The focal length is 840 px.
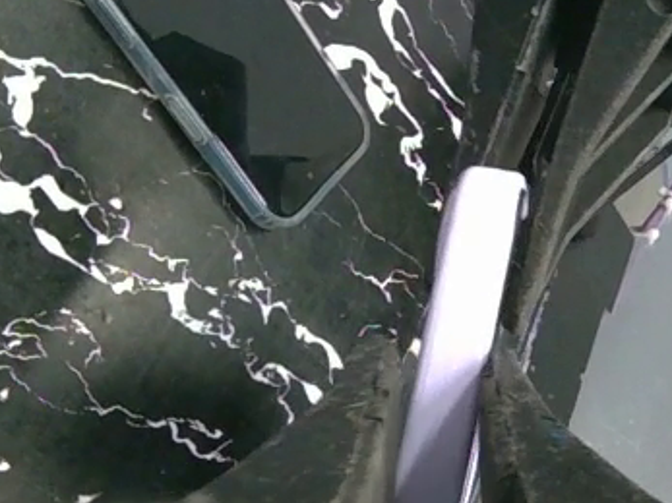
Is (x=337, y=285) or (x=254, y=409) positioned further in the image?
(x=337, y=285)

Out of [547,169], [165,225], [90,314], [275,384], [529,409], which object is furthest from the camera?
[275,384]

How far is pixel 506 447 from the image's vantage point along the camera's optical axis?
0.092 meters

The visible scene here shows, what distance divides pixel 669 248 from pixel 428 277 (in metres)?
0.255

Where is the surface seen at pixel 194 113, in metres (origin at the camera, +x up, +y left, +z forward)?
(0.050, 0.050, 0.312)

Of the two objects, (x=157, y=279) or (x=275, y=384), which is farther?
(x=275, y=384)

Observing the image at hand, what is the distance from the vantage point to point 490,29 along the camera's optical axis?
0.564ft

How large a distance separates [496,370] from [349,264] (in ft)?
0.804

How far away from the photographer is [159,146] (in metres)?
0.312

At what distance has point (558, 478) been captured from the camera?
81 mm

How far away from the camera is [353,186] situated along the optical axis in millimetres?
374

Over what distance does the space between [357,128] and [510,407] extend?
274mm

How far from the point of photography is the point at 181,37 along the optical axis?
0.311m

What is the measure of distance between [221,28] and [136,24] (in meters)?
0.036

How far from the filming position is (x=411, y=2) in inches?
16.39

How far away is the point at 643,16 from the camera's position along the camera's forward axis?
0.158 metres

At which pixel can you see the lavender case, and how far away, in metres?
(461, 343), 0.137 metres

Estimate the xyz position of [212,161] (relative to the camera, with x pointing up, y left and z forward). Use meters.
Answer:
(0.033, 0.045, 0.320)
